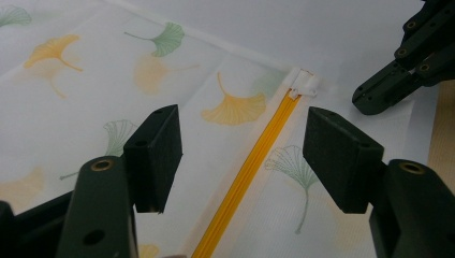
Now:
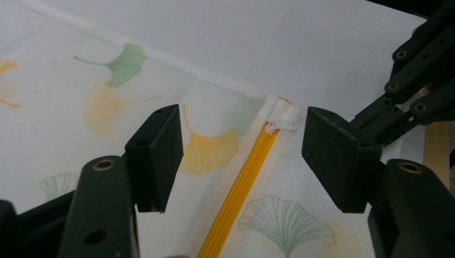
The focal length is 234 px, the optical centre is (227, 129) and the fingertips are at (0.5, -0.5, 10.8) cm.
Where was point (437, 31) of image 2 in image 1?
[442, 3]
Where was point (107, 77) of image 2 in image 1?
[153, 49]
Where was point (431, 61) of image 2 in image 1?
[437, 29]
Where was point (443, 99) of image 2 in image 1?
[445, 58]
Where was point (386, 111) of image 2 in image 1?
[394, 72]
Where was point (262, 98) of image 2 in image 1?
[287, 70]
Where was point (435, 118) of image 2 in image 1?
[437, 77]
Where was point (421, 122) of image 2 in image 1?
[425, 82]
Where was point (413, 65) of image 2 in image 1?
[421, 32]
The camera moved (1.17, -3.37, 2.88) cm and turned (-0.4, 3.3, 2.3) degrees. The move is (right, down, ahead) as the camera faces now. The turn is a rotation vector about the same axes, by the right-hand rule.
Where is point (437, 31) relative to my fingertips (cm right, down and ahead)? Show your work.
In image 1: (442, 3)
Lens distortion: small
Corrected for the turn = (442, 3) rotated by (0.4, -3.3, -2.3) degrees = (414, -1)
Shift in y = -1 − 31 = -32 px
Pixels from centre = -1 − 129 = -130 px
Depth = (focal length × move down − pixels from centre × move ahead) ÷ shift = (234 × (-3.37) − (-130) × 2.88) ÷ (-32) = (-788.58 − (-374.4)) ÷ (-32) = -414.18 ÷ (-32) = 12.9 cm
Right of the camera = (x − centre x) × depth ÷ focal length = (437 − 227) × 12.9 ÷ 234 = 11.6 cm
Down from the camera = (y − centre y) × depth ÷ focal length = (31 − 129) × 12.9 ÷ 234 = -5.4 cm
From the fingertips = (right, down, depth) − fingertips = (11.6, -5.4, 12.9) − (0.5, -0.5, 10.8) = (11.1, -4.9, 2.1) cm
Would the fingertips close on that exact spot? no
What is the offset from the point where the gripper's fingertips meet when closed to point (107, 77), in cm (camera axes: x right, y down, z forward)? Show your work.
In image 1: (153, 49)
Lens distortion: small
Corrected for the turn = (153, 49) rotated by (0.4, -3.3, -2.3) degrees = (134, 49)
Shift in y = 49 − 77 = -28 px
Pixels from centre = 49 − 129 = -80 px
Depth = (focal length × move down − pixels from centre × move ahead) ÷ shift = (234 × (-3.37) − (-80) × 2.88) ÷ (-28) = (-788.58 − (-230.4)) ÷ (-28) = -558.18 ÷ (-28) = 19.9 cm
Right of the camera = (x − centre x) × depth ÷ focal length = (107 − 227) × 19.9 ÷ 234 = -10.2 cm
Down from the camera = (y − centre y) × depth ÷ focal length = (77 − 129) × 19.9 ÷ 234 = -4.4 cm
From the fingertips = (right, down, depth) − fingertips = (-10.2, -4.4, 19.9) − (0.5, -0.5, 10.8) = (-10.7, -3.9, 9.1) cm
Would the fingertips close on that exact spot? no
